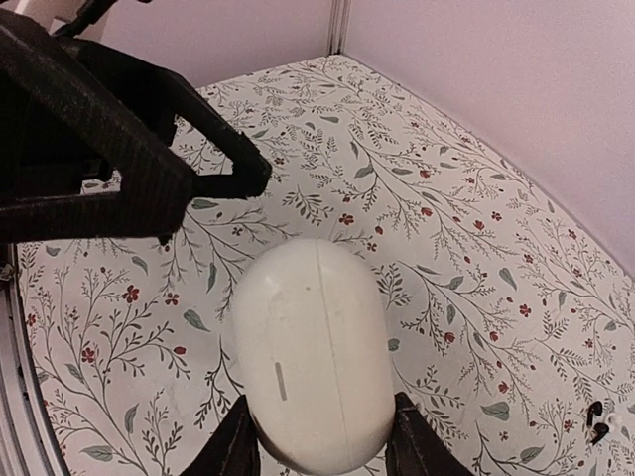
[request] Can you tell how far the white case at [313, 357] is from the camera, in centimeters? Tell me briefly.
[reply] The white case at [313, 357] has a depth from the camera of 7.5 cm.
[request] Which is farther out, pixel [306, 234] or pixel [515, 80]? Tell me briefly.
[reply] Of pixel [306, 234] and pixel [515, 80], the one farther from the camera is pixel [515, 80].
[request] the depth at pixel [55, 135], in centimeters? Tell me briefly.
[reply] The estimated depth of pixel [55, 135] from the camera is 9.5 cm.
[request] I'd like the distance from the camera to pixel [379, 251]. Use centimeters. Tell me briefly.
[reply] Pixel [379, 251] sits 36.4 cm from the camera.
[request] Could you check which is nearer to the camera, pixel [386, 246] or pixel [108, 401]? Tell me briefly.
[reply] Pixel [386, 246] and pixel [108, 401] differ in depth, and the closer of them is pixel [108, 401].
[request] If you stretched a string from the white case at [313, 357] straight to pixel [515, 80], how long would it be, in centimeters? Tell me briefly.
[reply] The Euclidean distance from the white case at [313, 357] to pixel [515, 80] measures 56.9 cm.
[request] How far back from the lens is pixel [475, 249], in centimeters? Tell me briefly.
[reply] Pixel [475, 249] appears at a camera distance of 37.8 cm.
